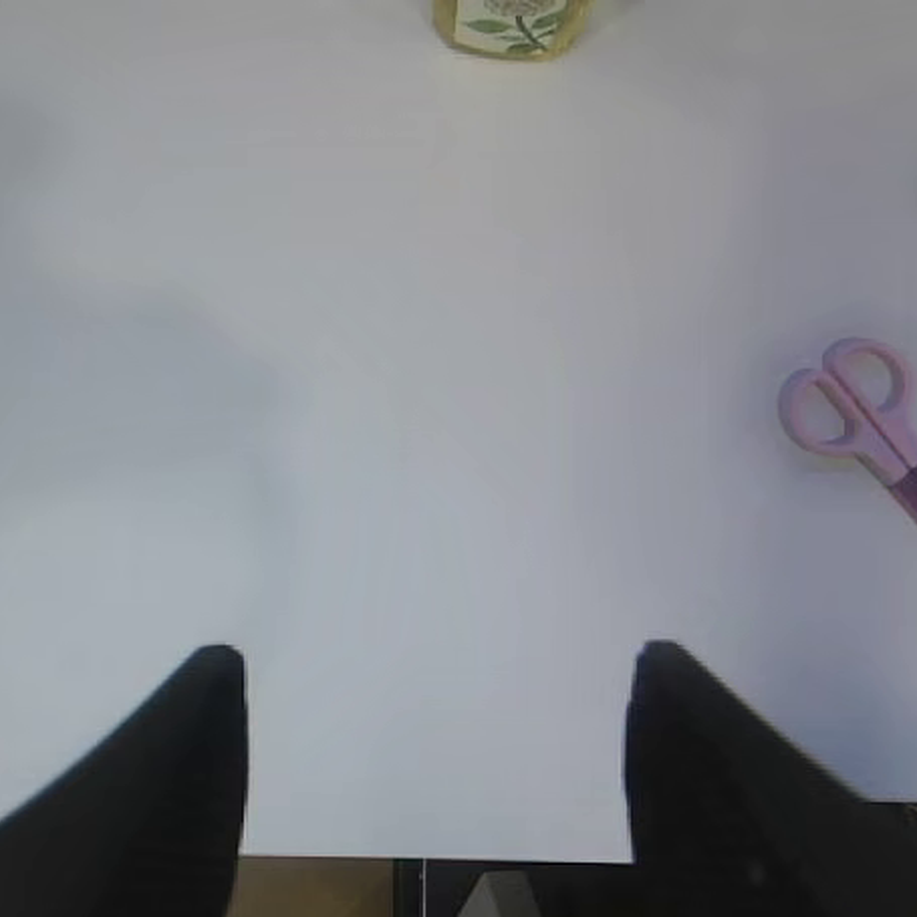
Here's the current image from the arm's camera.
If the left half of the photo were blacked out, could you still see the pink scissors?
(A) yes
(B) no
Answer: A
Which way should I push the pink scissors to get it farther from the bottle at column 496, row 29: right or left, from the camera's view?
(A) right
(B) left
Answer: A
